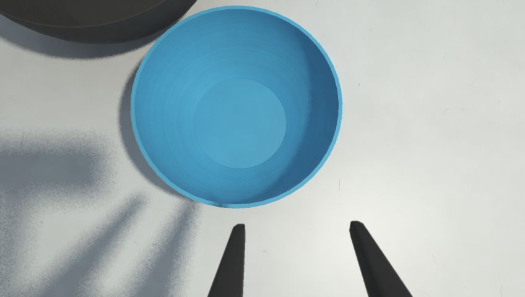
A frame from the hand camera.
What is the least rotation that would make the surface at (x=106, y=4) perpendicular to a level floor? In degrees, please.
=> 90
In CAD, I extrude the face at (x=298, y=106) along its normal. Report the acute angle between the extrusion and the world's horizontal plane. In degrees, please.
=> 42
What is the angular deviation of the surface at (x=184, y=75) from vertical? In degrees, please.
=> 36
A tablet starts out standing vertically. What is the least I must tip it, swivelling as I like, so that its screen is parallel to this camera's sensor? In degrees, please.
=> 79
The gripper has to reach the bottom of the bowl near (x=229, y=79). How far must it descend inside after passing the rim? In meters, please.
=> 0.058
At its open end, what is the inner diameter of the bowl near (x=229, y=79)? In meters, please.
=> 0.143
